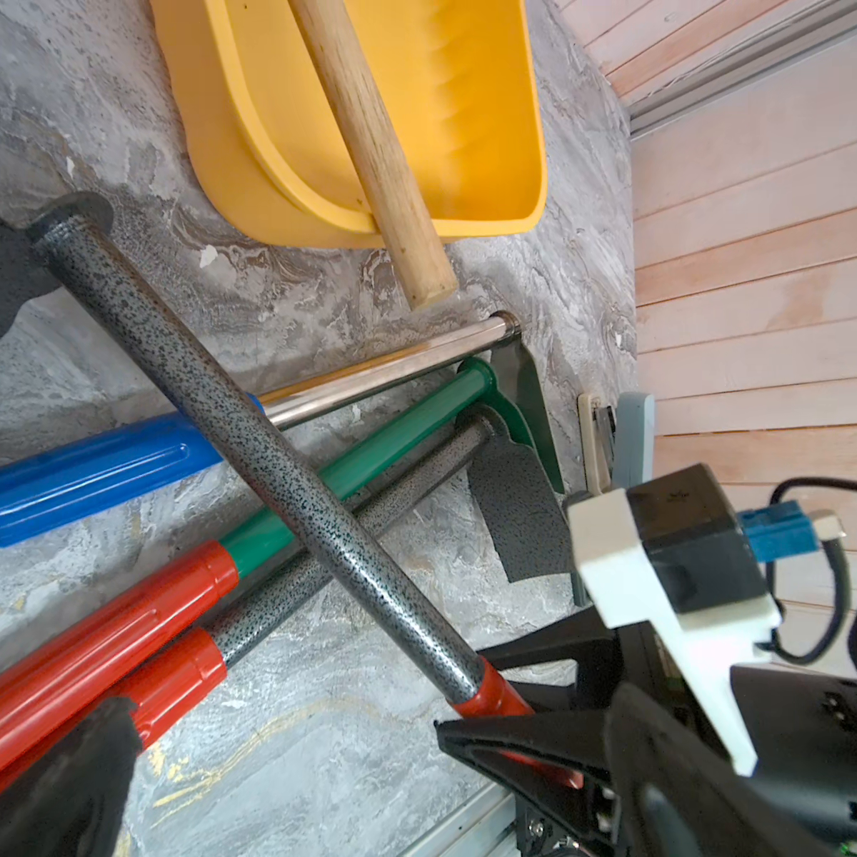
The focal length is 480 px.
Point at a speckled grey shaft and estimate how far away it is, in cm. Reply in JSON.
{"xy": [89, 263], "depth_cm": 15.5}
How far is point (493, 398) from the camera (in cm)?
34.9
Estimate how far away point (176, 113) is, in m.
0.228
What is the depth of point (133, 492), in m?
0.189
